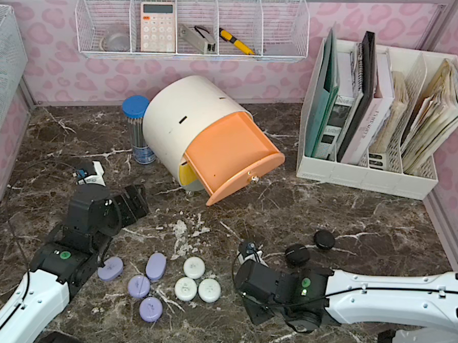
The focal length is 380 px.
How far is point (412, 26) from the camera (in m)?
1.07
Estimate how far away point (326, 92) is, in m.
0.82
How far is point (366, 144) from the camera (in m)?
0.99
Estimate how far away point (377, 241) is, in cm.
93.2
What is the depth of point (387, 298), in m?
0.51
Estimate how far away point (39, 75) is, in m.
1.19
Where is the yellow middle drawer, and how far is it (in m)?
(186, 175), 0.886 m
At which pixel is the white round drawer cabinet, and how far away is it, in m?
(177, 109), 0.931 m
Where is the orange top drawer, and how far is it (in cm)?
(227, 154), 88.0 cm
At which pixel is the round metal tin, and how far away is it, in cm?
(114, 41), 95.9 cm
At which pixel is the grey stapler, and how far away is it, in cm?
(203, 45), 91.2 cm
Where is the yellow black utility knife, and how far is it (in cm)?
(227, 36), 100.4 cm
